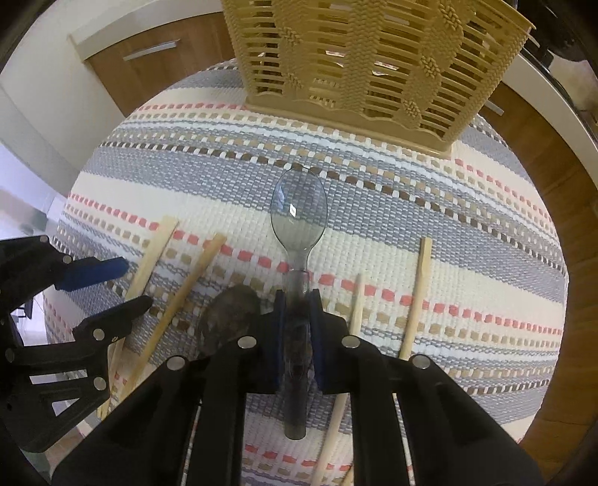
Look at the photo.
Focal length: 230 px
Estimate how far from the lens the spot at (388, 172) is. Report lengths in cm. 15.3 centimetres or so.
Which is closest to the camera between the spot at (213, 333) and the spot at (402, 179)? The spot at (213, 333) is nearer.
How far would I have to move to get from the spot at (196, 222) to the spot at (134, 376) in a straight line? Report lengths in cm. Best guess: 12.6 centimetres.
I want to know how far the spot at (342, 118) is from the spot at (213, 333). Report lengths in cm. Around 17.4 centimetres.
Tell me the distance from the viewpoint to the spot at (196, 222). Report lengths in cm. It's roughly 14.6 centimetres from the lens.
How far from the camera would you say the spot at (342, 118) is? Report lengths in cm. Approximately 15.5 centimetres.
